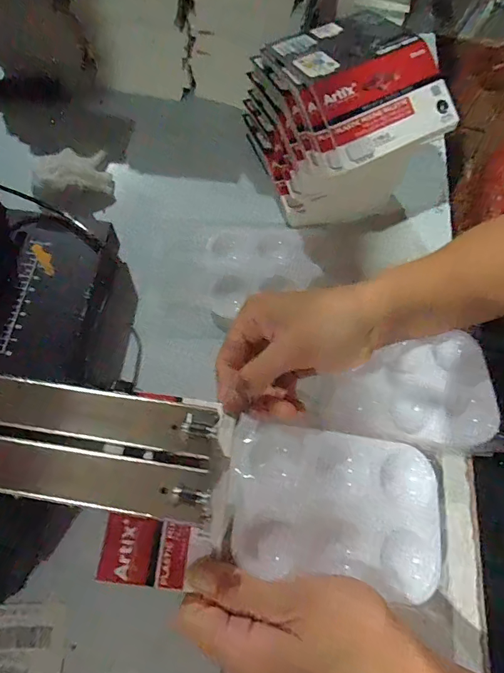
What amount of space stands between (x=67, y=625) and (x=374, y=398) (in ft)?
0.834

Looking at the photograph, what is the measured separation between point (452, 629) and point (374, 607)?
126mm

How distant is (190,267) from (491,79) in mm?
660

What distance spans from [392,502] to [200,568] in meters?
0.119

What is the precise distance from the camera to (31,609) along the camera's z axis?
11.01 inches

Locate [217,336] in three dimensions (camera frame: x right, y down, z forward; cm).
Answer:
(-3.0, -0.2, 34.6)

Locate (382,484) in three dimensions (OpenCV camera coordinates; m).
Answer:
(0.078, 0.088, 0.269)

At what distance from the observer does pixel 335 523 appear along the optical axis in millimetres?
260

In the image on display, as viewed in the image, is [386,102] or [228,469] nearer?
[228,469]

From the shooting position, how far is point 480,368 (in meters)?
0.324

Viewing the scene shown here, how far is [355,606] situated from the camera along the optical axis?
215mm

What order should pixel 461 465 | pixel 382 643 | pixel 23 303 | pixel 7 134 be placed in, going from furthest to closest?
pixel 7 134
pixel 461 465
pixel 23 303
pixel 382 643

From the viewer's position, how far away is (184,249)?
0.368 m

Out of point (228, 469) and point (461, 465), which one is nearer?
point (228, 469)

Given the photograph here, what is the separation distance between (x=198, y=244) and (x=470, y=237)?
21.8cm

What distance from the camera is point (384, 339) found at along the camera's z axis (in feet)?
0.921

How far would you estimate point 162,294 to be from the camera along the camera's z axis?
1.163ft

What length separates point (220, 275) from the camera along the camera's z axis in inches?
14.25

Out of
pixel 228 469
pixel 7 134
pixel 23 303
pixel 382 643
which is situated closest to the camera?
pixel 382 643

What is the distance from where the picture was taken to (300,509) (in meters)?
0.258

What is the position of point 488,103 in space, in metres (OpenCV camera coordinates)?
(0.409, -0.407, 0.718)

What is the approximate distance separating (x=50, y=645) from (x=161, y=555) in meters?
0.117
